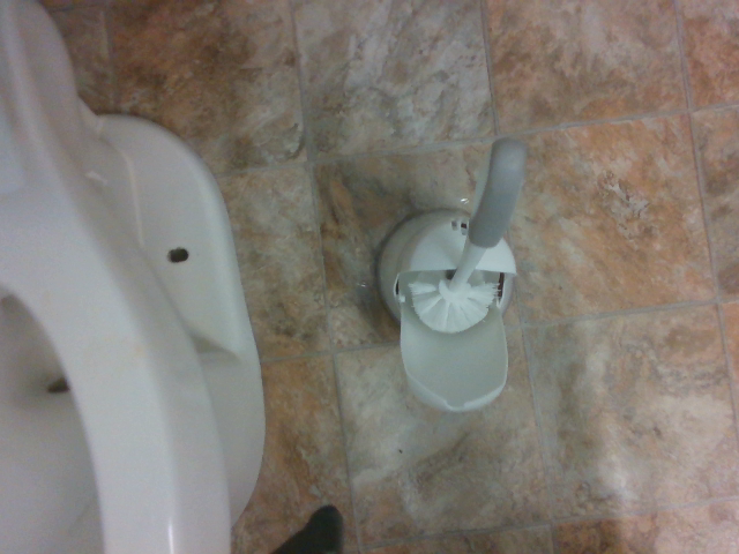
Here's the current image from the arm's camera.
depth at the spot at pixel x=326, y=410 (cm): 73
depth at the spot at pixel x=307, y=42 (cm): 75
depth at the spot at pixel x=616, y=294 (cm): 72
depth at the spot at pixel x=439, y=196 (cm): 74
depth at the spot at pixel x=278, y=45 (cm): 75
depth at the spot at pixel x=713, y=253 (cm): 72
